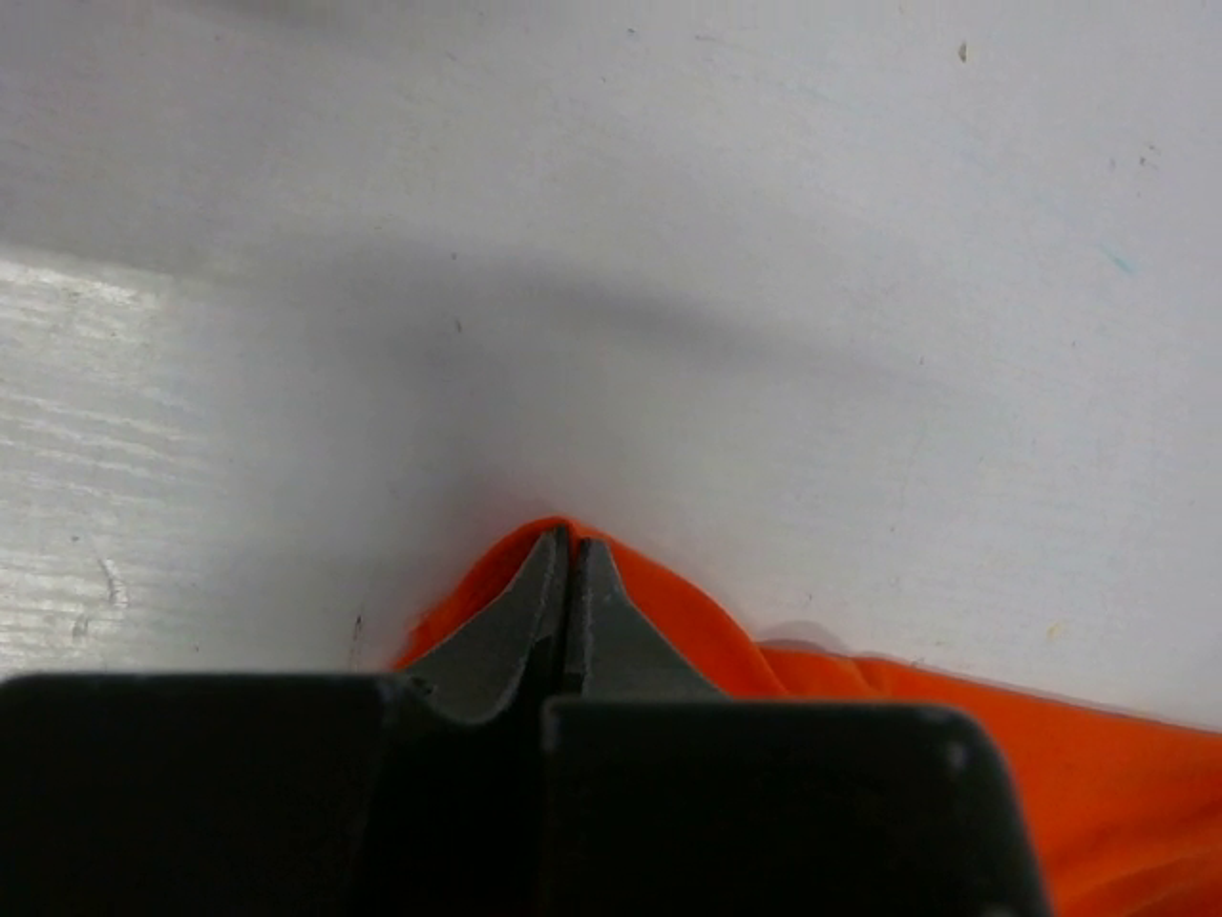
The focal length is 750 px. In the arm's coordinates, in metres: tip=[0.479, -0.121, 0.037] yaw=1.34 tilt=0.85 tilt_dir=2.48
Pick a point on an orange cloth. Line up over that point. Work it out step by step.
Orange cloth: at (1117, 791)
Spot straight below the gripper: (541, 530)
Offset right in the image ≈ 0.227 m
Offset up in the image ≈ -0.118 m
Image right, in the arm's axes = (cos(yaw), sin(yaw)) = (cos(1.34), sin(1.34)) = (0.229, 0.973)
Image up, in the arm's axes = (-sin(yaw), cos(yaw)) = (-0.973, 0.229)
Move = offset right · image right + offset up · image up = 0.227 · (0.229, 0.973) + (-0.118) · (-0.973, 0.229) = (0.167, 0.194) m
Goal = tip + move = (0.479, -0.121) + (0.167, 0.194) = (0.646, 0.073) m
Distance to move = √(0.167² + 0.194²) = 0.256 m
Lined up to begin with (within 0.02 m)? 0.256 ≥ 0.02, so no
